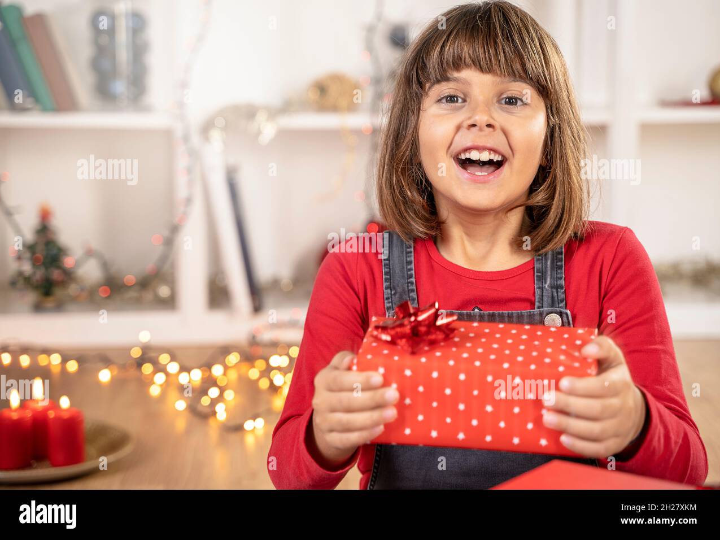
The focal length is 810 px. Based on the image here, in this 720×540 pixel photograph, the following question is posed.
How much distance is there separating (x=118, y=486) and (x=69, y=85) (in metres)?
1.19

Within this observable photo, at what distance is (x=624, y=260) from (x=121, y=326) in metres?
1.54

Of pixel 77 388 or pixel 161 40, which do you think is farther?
pixel 161 40

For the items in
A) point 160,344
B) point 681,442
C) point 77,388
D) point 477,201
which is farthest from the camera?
point 160,344

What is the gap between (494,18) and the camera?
0.89 meters

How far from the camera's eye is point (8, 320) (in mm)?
2084

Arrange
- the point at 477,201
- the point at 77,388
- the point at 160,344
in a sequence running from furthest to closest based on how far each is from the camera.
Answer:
the point at 160,344, the point at 77,388, the point at 477,201

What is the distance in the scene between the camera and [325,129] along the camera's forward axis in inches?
86.1

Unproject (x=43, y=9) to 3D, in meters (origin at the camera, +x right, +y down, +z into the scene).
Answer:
(-0.88, -0.72, 2.24)

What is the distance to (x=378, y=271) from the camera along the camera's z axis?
0.94 meters

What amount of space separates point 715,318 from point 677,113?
0.56 metres

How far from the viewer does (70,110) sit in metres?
2.10

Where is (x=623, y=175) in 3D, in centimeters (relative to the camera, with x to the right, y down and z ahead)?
(71, -25, 216)

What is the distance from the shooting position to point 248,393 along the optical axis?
179 centimetres

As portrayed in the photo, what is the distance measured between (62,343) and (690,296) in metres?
1.72

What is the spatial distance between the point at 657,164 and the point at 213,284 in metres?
1.39

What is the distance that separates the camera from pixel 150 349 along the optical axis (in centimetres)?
209

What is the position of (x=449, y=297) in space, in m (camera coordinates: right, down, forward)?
(0.10, 0.03, 0.93)

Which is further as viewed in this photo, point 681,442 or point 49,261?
point 49,261

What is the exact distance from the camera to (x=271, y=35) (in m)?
2.35

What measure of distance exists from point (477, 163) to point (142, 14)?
5.16 feet

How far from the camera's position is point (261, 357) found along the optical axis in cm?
201
